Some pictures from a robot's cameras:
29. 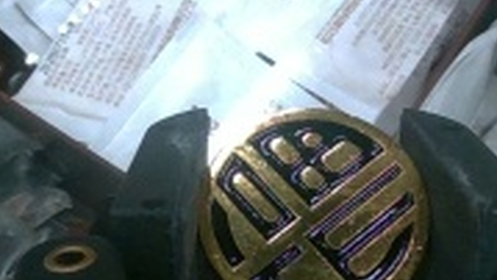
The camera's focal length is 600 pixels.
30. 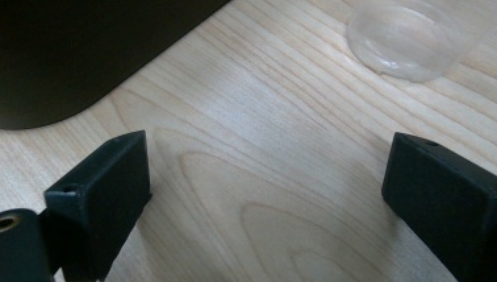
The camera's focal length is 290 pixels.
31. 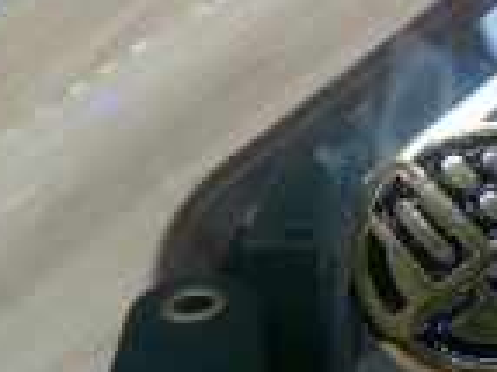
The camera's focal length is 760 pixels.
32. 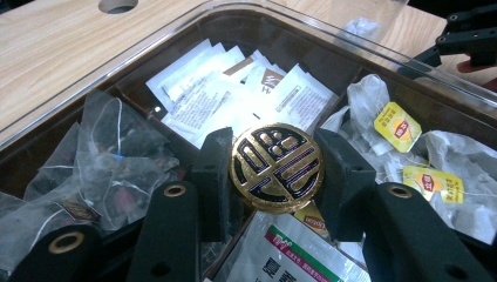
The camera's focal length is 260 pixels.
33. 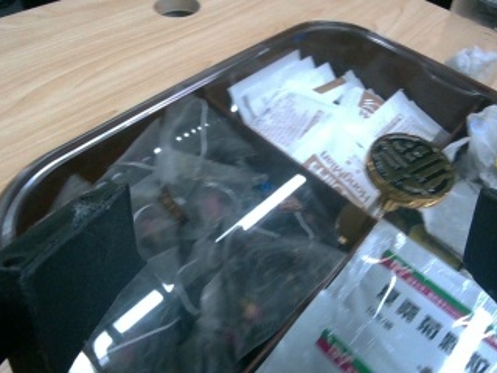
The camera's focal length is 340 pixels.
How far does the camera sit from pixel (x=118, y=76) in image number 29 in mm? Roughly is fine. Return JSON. {"result_mm": 170}
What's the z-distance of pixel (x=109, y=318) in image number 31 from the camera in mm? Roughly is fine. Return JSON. {"result_mm": 281}
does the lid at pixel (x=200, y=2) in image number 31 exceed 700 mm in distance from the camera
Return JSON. {"result": false}
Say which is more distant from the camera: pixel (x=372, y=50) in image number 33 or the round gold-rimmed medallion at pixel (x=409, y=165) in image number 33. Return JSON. {"result": "pixel (x=372, y=50) in image number 33"}
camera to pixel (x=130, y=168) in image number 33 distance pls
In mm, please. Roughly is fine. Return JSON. {"result_mm": 175}
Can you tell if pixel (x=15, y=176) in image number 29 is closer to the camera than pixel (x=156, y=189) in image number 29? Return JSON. {"result": false}
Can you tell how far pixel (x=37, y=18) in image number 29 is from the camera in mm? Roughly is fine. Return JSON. {"result_mm": 182}
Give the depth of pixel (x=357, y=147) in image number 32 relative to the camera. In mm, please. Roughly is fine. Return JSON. {"result_mm": 183}
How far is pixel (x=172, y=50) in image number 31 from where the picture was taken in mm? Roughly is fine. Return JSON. {"result_mm": 348}
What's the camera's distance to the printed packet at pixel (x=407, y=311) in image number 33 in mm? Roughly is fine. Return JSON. {"result_mm": 127}
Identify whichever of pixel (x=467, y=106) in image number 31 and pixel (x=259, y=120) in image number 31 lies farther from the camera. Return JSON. {"result": "pixel (x=259, y=120) in image number 31"}
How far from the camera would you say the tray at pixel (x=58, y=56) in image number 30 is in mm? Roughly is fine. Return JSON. {"result_mm": 88}
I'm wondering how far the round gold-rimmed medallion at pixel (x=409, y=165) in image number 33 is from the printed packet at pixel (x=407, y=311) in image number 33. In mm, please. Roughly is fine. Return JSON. {"result_mm": 57}
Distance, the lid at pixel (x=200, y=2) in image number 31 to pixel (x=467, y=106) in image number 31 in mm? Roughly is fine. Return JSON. {"result_mm": 167}
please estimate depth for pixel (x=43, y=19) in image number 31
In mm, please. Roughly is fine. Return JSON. {"result_mm": 380}
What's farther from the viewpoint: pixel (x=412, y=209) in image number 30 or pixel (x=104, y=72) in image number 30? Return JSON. {"result": "pixel (x=104, y=72) in image number 30"}
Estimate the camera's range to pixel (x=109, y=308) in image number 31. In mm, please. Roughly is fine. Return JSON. {"result_mm": 284}
